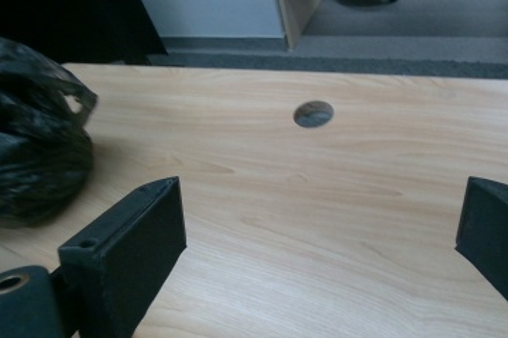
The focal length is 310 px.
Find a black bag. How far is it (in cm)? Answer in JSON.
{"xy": [44, 157], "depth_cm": 31.2}
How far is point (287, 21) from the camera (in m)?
1.518
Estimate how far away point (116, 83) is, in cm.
51.1
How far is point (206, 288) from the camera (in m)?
0.262
